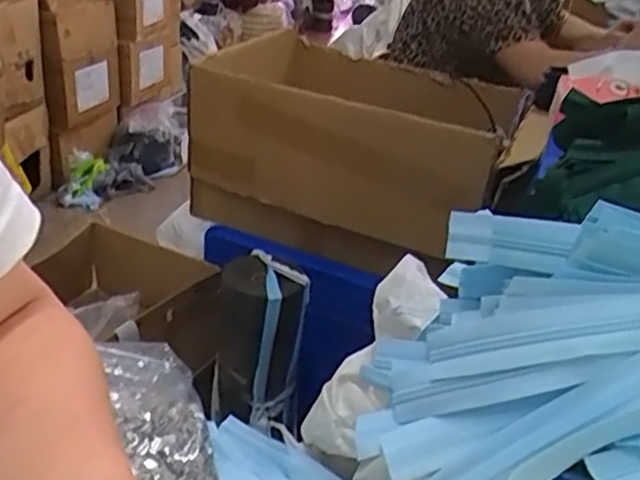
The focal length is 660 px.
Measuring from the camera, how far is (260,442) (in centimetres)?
71.3

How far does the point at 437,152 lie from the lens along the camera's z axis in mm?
918

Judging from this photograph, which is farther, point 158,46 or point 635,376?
point 158,46

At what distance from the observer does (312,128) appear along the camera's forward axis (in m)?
1.02

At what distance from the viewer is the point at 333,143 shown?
1.01 m

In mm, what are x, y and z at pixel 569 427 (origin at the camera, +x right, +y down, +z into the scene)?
(145, 109, 384)

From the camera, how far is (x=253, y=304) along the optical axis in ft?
3.26

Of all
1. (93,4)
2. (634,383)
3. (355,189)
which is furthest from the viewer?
(93,4)

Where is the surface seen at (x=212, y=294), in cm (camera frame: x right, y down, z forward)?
(-17.2, 8.7, 105.5)

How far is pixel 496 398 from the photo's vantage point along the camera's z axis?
1.299ft

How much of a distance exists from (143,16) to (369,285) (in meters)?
1.50

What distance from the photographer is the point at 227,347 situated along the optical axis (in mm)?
1058

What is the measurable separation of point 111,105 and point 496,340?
1.93 m

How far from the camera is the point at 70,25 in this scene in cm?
190.1

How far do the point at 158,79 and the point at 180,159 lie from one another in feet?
0.97

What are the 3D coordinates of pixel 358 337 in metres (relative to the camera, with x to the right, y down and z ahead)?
(0.065, 0.166, 1.120)

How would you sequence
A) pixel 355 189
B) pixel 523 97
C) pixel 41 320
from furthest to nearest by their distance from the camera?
pixel 523 97, pixel 355 189, pixel 41 320

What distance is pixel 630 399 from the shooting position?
1.252 ft

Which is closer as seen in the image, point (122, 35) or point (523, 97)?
point (523, 97)

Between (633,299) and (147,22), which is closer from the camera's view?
(633,299)

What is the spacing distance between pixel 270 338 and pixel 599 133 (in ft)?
1.90

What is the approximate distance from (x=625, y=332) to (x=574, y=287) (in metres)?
0.04

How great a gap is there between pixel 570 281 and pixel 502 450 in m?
0.11
